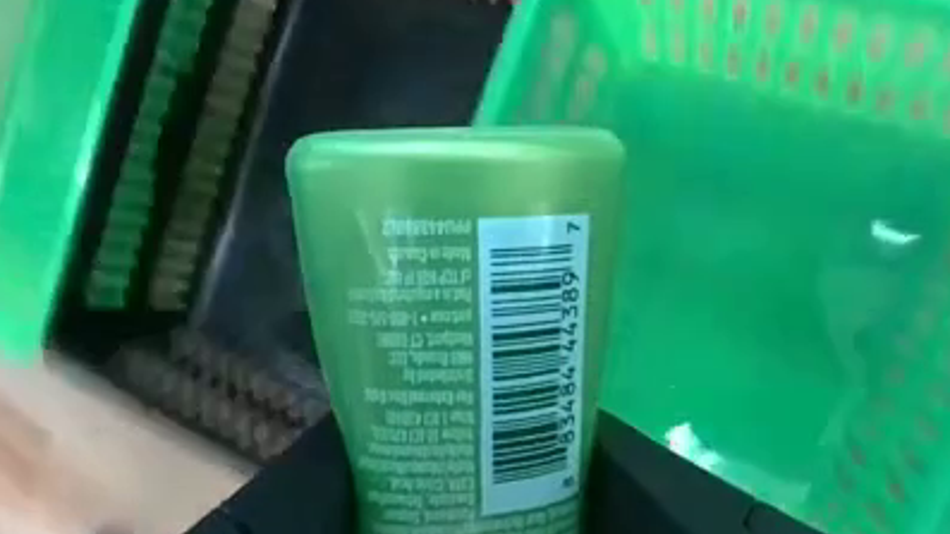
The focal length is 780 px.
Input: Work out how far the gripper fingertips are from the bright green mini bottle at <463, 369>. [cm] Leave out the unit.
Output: 3.7
